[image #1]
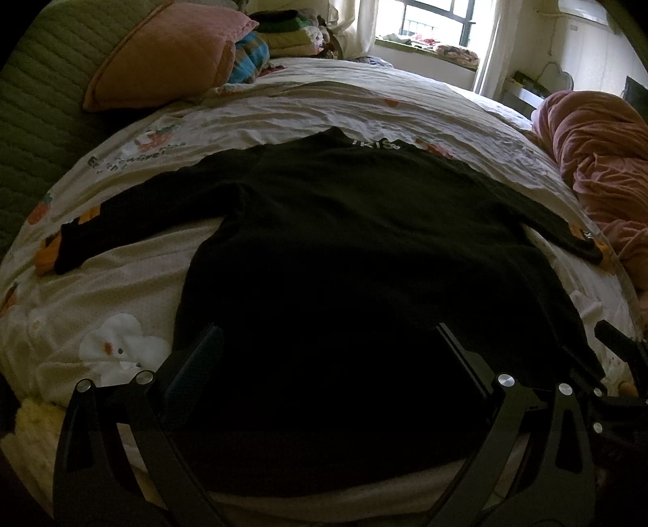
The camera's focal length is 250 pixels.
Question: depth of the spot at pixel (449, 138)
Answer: approximately 480 mm

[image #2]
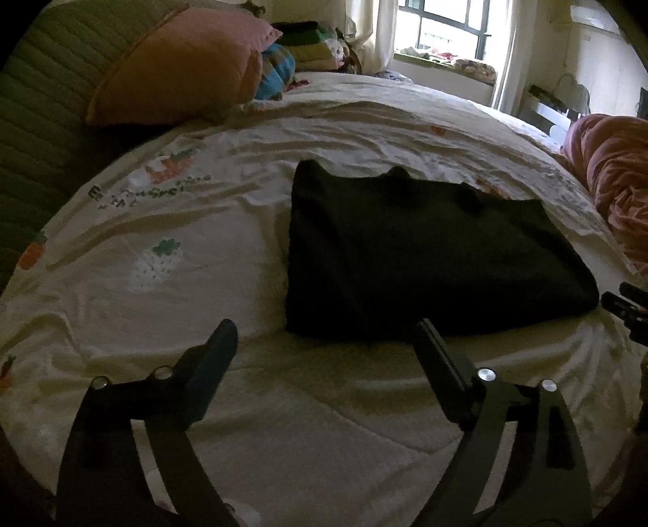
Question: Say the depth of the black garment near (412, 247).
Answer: approximately 237 mm

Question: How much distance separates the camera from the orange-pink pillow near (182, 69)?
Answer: approximately 381 mm

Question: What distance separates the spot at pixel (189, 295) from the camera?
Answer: approximately 198 mm

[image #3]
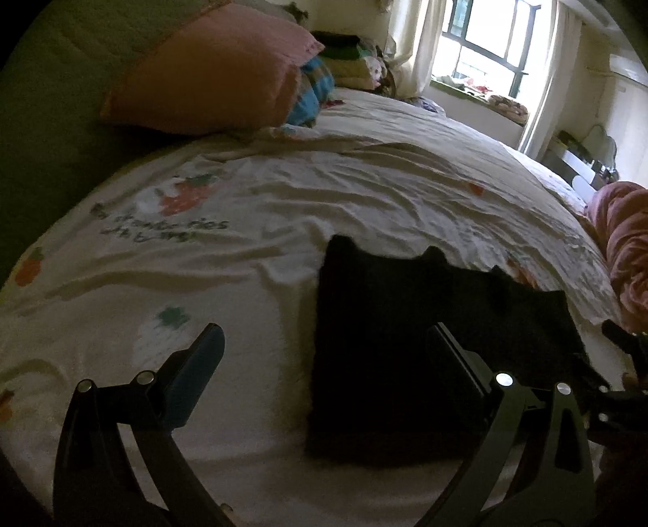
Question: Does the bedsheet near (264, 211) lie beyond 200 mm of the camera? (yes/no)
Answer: yes

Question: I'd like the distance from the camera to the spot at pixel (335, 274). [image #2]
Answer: approximately 201 mm

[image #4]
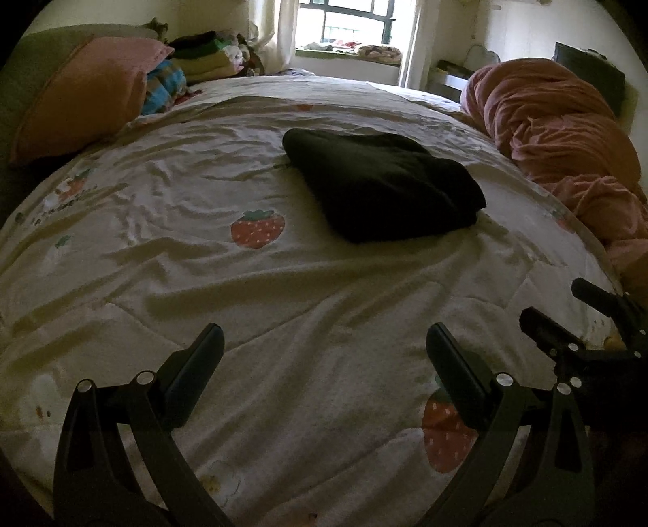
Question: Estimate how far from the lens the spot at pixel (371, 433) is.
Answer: approximately 114 mm

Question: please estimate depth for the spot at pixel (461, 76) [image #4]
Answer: approximately 2043 mm

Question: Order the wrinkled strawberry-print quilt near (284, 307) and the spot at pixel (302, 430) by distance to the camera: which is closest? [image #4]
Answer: the spot at pixel (302, 430)

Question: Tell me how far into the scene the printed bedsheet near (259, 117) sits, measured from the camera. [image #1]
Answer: approximately 453 mm

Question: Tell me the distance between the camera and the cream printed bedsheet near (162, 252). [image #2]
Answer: approximately 231 mm

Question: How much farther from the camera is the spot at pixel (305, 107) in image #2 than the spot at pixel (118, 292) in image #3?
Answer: 314 mm

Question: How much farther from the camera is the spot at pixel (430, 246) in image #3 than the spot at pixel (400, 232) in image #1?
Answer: 67 mm

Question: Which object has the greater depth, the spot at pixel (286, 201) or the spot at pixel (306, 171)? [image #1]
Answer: the spot at pixel (306, 171)

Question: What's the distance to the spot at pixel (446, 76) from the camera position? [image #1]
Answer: approximately 2057 mm

